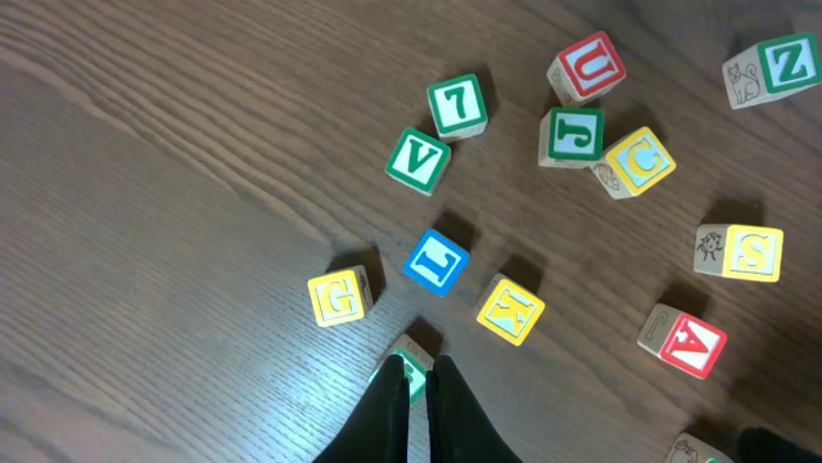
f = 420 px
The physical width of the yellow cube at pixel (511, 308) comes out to 0.03m.
